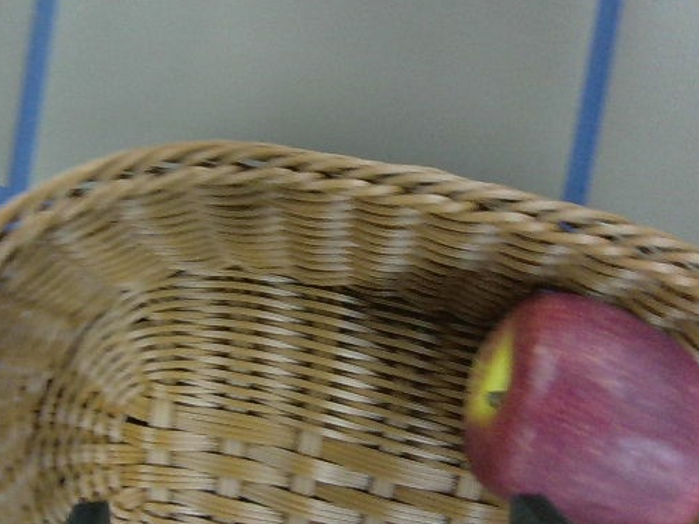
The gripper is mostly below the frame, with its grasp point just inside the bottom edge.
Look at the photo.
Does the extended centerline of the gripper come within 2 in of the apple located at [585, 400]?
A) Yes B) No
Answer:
B
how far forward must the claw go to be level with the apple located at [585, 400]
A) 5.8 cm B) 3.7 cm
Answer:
A
